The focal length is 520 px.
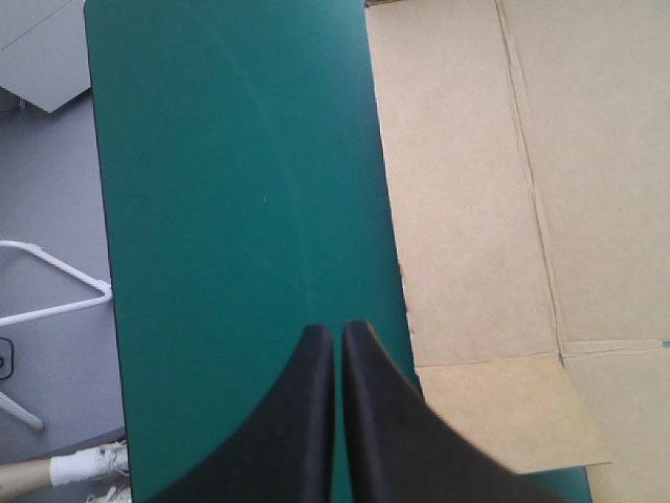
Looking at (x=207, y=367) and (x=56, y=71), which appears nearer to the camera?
(x=207, y=367)

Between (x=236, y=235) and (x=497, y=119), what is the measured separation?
0.24m

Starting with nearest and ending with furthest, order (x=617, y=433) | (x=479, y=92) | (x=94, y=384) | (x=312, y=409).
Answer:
1. (x=312, y=409)
2. (x=617, y=433)
3. (x=479, y=92)
4. (x=94, y=384)

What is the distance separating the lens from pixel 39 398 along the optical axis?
5.256 feet

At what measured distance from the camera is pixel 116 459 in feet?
4.47

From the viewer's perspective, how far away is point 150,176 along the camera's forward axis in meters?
0.53

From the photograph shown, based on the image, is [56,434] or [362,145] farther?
[56,434]

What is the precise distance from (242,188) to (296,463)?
429 millimetres

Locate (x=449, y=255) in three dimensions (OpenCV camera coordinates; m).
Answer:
(0.090, 0.022, 0.393)

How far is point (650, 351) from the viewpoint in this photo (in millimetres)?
330

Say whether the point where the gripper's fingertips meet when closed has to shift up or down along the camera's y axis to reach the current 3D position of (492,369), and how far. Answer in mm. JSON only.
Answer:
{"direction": "down", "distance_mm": 67}

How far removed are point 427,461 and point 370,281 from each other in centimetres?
34.8

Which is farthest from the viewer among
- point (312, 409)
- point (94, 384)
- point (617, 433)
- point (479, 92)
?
point (94, 384)

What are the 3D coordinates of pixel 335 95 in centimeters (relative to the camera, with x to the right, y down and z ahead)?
(0.4, -11.9, 47.1)

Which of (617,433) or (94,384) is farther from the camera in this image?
(94,384)

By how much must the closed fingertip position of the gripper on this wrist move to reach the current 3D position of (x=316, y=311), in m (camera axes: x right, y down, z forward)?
(-0.013, 0.039, 0.303)

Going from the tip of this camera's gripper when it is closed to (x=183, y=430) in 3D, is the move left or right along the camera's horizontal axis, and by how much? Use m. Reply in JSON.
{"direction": "left", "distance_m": 0.126}

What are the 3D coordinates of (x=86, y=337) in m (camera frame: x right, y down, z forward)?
(-0.744, 0.341, 1.591)

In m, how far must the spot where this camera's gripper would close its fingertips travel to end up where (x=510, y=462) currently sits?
0.26

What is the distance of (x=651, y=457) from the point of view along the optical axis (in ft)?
1.03

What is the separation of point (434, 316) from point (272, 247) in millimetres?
154

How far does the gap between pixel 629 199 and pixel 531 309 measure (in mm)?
101

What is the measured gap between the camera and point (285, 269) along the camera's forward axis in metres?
0.44

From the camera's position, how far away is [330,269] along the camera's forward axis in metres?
0.43

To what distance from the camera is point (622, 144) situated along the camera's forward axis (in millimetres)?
370

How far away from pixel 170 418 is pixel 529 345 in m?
0.30

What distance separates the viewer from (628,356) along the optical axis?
333 millimetres
